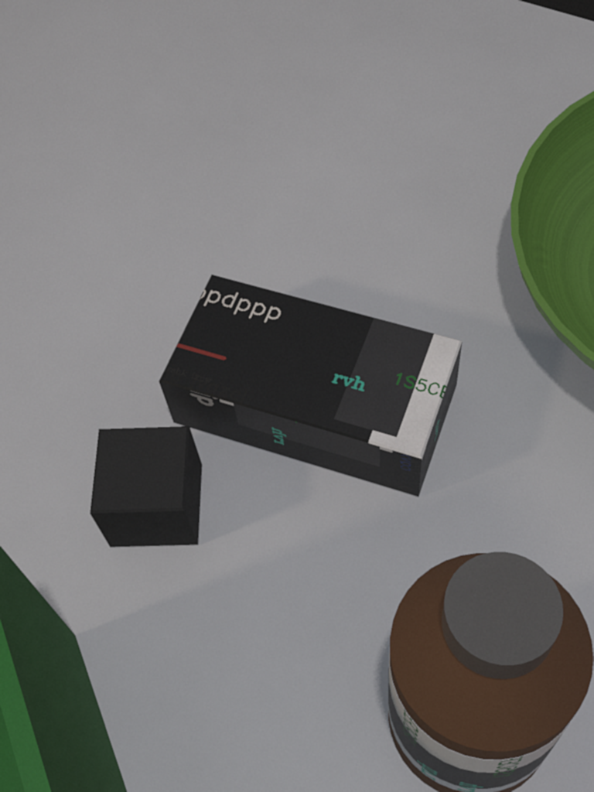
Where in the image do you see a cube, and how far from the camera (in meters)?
[147, 486], 0.385 meters

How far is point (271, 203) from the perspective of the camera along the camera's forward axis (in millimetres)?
492

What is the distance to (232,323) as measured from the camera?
41.8cm

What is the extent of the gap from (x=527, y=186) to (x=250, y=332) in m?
0.132

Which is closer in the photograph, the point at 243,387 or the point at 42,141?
the point at 243,387

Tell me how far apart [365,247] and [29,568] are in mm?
201

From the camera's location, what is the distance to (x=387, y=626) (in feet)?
1.276

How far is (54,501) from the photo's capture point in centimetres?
42.4

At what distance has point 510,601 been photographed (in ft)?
0.887

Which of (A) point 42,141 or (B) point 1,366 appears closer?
(B) point 1,366

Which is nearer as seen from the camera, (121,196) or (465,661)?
(465,661)

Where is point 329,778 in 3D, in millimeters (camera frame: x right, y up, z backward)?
(11, -132, -364)

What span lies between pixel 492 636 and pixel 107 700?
17.3cm

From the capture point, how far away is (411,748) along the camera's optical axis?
0.333m

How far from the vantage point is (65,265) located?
0.482m

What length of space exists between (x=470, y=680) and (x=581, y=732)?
11.0 cm

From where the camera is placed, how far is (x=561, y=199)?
0.458 meters

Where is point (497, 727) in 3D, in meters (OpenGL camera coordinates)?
(0.054, -0.089, -0.283)
